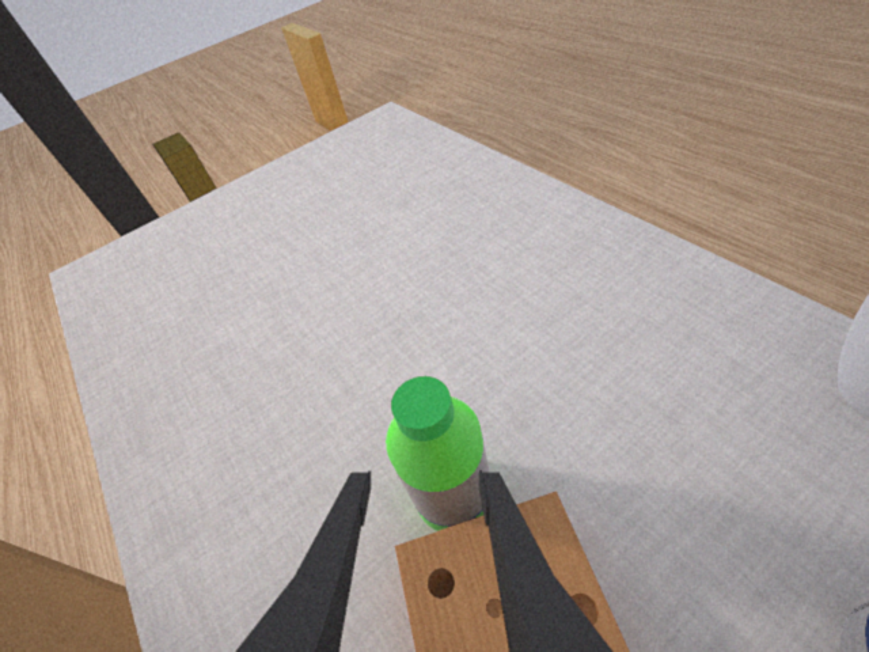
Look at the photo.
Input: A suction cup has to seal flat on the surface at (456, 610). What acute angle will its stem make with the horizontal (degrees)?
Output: 90°.
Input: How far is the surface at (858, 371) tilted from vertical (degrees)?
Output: 9°.
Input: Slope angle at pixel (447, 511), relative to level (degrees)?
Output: 90°.
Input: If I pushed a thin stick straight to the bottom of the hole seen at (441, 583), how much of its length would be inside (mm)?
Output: 24 mm.
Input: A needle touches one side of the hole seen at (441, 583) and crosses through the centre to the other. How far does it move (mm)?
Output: 15 mm.
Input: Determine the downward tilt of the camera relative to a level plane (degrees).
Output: 48°.
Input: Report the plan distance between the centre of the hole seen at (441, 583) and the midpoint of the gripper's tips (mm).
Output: 16 mm.
